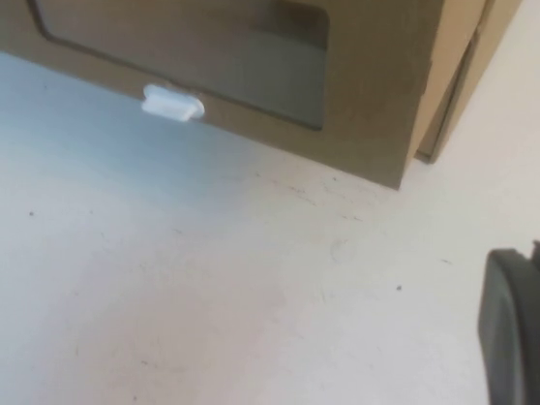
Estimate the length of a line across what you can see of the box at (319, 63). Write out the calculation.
Physical span: about 30.0 cm
Opposite edges: (41, 63), (471, 63)
Span in pixels = 471 - 41 = 430 px
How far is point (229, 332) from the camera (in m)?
0.414
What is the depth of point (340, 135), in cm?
28.6
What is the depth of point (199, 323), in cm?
41.8
